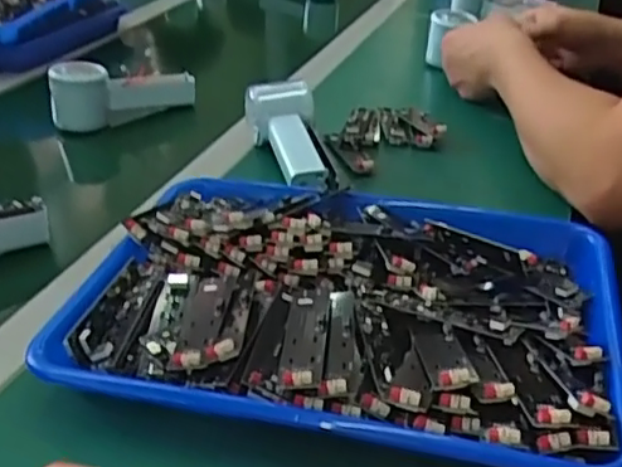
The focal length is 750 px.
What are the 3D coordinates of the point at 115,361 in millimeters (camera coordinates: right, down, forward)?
(-113, 74, 435)

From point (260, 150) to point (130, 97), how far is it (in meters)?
0.169

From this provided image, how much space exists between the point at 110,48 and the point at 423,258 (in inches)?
28.22

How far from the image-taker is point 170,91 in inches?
31.74

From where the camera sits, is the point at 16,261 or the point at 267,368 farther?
the point at 16,261

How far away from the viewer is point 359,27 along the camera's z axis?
1155mm

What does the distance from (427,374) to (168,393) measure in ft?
0.453

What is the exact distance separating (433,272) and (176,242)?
17.9 cm

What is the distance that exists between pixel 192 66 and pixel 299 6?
48.2 cm

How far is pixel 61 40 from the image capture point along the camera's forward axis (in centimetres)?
97.4

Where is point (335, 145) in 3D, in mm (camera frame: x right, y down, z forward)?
(24, -86, 732)

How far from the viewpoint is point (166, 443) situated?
424mm

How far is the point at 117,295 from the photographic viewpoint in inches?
19.09

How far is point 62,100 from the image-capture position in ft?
2.495

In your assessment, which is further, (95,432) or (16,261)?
(16,261)

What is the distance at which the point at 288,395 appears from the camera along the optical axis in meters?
0.394

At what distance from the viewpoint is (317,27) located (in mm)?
1320

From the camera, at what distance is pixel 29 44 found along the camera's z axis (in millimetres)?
924

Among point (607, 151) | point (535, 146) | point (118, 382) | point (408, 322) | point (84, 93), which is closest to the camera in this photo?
point (118, 382)

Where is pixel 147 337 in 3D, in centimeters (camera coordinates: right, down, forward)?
(-9.6, 6.1, 44.2)

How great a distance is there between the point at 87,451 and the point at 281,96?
38.6 centimetres

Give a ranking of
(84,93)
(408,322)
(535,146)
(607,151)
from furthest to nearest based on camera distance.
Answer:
(84,93) → (535,146) → (607,151) → (408,322)

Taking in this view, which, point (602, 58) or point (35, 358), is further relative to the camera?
point (602, 58)
